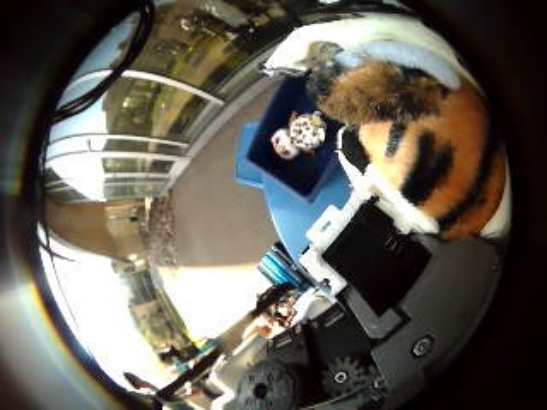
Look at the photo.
### In this picture, how far from the camera is the point at 247,199, in meters?
Its depth is about 1.52 m.

### Out of the point at 178,205 and the point at 258,94, which one is the farther away?
The point at 178,205 is deeper.

### From where this photo was taken, how far away is the point at 183,214, in meters?
Roughly 2.71 m.

### What's the distance between the point at 178,205 and the point at 247,199, in meters?
Best guess: 2.54 m.

### What is the distance between the camera and the point at 228,120, in meters?
Maybe 1.65 m.

### By what amount is the point at 163,190 deeper than the point at 235,149, in meters?
1.69 m behind.

### The point at 258,94 is how far from the point at 228,120, in meters?
Estimated: 0.60 m.

